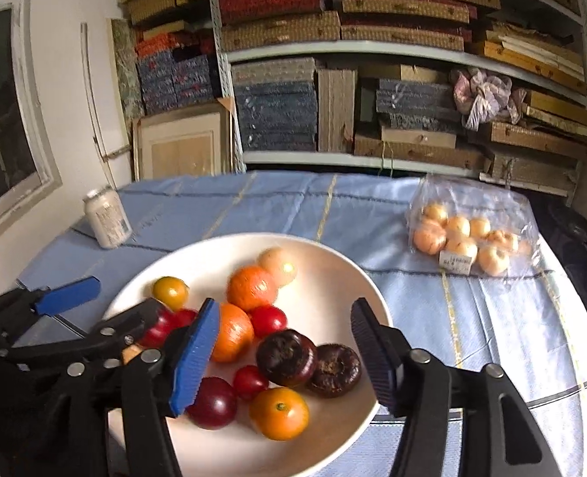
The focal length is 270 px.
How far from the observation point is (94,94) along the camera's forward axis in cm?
97.4

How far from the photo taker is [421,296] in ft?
0.83

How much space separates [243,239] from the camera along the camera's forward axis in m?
0.30

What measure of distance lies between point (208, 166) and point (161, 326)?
1.17m

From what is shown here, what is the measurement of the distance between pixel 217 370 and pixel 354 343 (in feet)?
0.37

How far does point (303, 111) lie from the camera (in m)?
1.13

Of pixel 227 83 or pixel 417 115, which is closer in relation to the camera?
pixel 417 115

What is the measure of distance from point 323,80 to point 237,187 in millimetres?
844

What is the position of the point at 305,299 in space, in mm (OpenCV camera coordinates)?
(12, 59, 255)

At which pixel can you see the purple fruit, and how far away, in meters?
(287, 358), 0.163 meters

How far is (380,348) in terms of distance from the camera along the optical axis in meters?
0.08

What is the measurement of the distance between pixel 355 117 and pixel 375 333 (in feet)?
3.97

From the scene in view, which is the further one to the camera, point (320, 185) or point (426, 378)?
point (320, 185)

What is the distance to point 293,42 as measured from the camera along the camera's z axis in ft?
3.02

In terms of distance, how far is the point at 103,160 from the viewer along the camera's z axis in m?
1.17

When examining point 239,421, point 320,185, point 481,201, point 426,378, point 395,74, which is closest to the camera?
point 426,378

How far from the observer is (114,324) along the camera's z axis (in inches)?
4.41

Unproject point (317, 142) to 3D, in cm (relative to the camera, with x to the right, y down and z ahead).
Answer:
(11.3, -45.1, 121.1)
